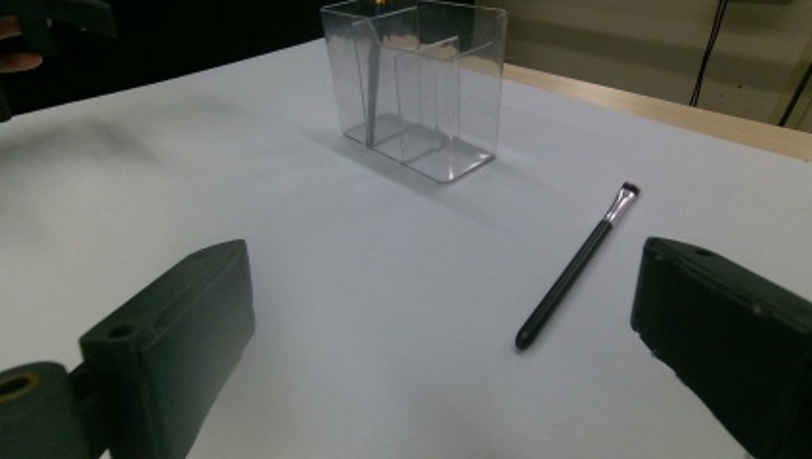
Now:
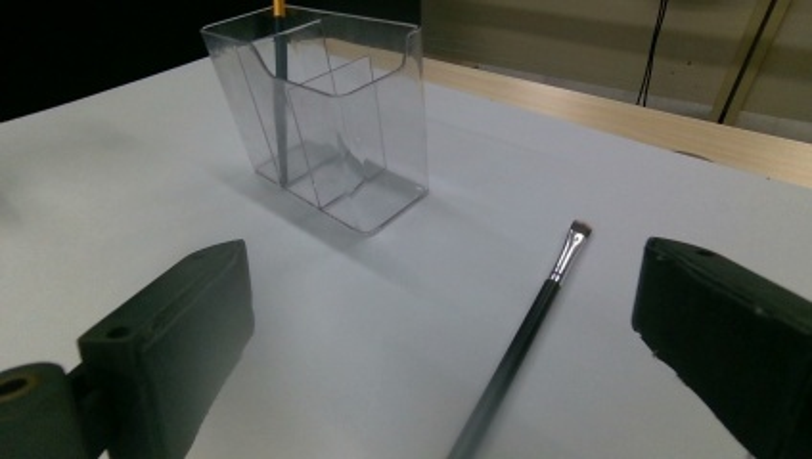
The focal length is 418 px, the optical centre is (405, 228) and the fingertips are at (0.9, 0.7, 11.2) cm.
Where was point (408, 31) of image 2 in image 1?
[497, 14]
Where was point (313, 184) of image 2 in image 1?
[400, 143]
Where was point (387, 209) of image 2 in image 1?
[463, 166]
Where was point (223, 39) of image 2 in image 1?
[341, 15]
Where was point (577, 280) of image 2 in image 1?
[623, 230]
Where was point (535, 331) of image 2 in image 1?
[578, 273]
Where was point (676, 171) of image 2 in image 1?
[720, 153]
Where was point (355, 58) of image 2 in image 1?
[447, 37]
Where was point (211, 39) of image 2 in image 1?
[329, 16]
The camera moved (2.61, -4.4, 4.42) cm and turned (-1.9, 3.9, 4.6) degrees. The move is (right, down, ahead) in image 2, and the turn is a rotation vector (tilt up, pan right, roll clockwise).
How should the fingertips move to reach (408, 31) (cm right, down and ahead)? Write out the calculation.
In image 1: (497, 14)
Lens distortion: small
With the camera's turn undone = (497, 14) rotated by (1.9, -3.9, -4.6) degrees = (451, -7)
Disparity in x = 451 - 408 = 43 px
Pixels from centre = 451 - 405 = 46 px
Depth = (focal length · move right - pixels from centre · move ahead) / disparity = (418 · 2.61 - 46 · 4.42) / 43 = (1090.98 - 203.32) / 43 = 887.66 / 43 = 20.6 cm
Right of the camera = (x - centre x) · depth / focal length = (408 - 405) · 20.6 / 418 = 0.1 cm
Down from the camera = (y - centre y) · depth / focal length = (31 - 228) · 20.6 / 418 = -9.7 cm
Offset = (right, down, depth) - fingertips = (0.1, -9.7, 20.6) - (0.9, 0.7, 11.2) = (-0.8, -10.4, 9.4) cm
Between the fingers? no
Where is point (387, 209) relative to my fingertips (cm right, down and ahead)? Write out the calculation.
In image 1: (463, 166)
Lens distortion: small
With the camera's turn undone = (463, 166) rotated by (1.9, -3.9, -4.6) degrees = (429, 149)
Disparity in y = 149 - 209 = -60 px
Pixels from centre = 149 - 228 = -79 px
Depth = (focal length · move down - pixels from centre · move ahead) / disparity = (418 · (-4.4) - (-79) · 4.42) / (-60) = (-1839.2 - (-349.18)) / (-60) = -1490.02 / (-60) = 24.8 cm
Right of the camera = (x - centre x) · depth / focal length = (387 - 405) · 24.8 / 418 = -1.1 cm
Down from the camera = (y - centre y) · depth / focal length = (209 - 228) · 24.8 / 418 = -1.1 cm
Offset = (right, down, depth) - fingertips = (-1.1, -1.1, 24.8) - (0.9, 0.7, 11.2) = (-2.0, -1.8, 13.6) cm
Between the fingers? no
